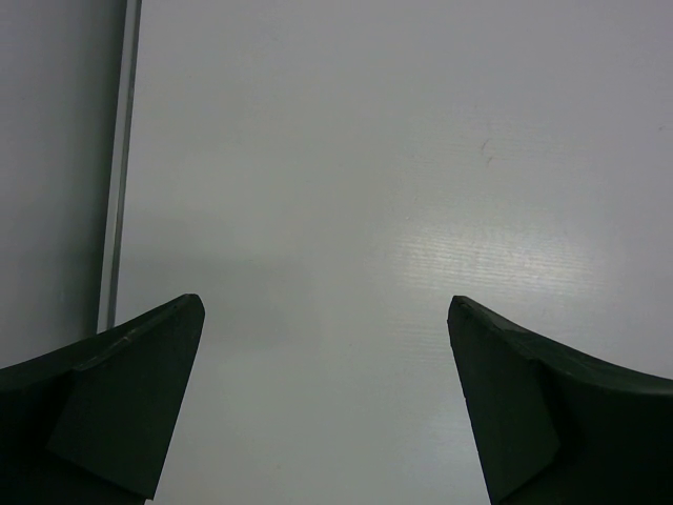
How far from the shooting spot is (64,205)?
408 mm

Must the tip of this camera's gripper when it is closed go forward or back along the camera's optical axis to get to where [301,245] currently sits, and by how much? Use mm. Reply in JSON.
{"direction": "forward", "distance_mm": 252}

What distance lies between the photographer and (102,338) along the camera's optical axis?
0.102 metres

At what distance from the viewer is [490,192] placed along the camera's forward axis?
0.404 meters

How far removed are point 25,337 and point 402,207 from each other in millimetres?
390

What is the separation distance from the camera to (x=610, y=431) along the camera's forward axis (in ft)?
0.200

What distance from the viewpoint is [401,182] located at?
403 millimetres

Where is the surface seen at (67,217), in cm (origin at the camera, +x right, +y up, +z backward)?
(-27.2, 4.1, -40.8)

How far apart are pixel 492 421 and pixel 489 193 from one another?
13.10 inches

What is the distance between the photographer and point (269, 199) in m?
0.401

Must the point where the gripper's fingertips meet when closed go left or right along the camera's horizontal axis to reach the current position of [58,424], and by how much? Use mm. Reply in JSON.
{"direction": "left", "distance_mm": 46}

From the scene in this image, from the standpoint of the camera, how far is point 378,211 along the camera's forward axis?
403 millimetres

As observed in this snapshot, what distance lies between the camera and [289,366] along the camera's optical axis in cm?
40.2

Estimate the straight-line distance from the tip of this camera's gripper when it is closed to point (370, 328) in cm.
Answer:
26.1

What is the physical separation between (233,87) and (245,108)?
0.93 inches

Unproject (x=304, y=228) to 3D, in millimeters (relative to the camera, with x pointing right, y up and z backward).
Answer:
(-34, 29, -402)

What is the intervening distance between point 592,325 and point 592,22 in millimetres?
301

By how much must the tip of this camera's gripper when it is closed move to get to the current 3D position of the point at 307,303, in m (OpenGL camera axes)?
(-0.025, -0.028, -0.252)

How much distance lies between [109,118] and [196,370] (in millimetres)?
267

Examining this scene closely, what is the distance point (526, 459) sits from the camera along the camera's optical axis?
8.9cm

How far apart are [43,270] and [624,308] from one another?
1.893 ft

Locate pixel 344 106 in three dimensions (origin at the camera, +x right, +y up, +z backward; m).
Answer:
(0.005, 0.148, -0.402)
